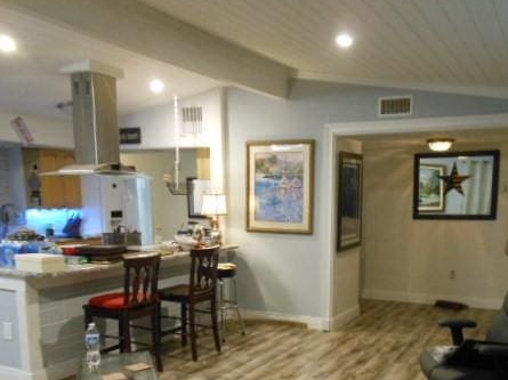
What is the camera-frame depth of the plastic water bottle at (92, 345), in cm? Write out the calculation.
Edge pixels: (92, 321), (93, 369)
Physical span across the view ≈ 26.1 cm
Span in the image = sqrt((93 - 92)^2 + (369 - 321)^2) = 48 px
Focal length ≈ 470 px
Distance = focal length * physical span / span in the image = 470 * 26.1 / 48 = 255.6 cm
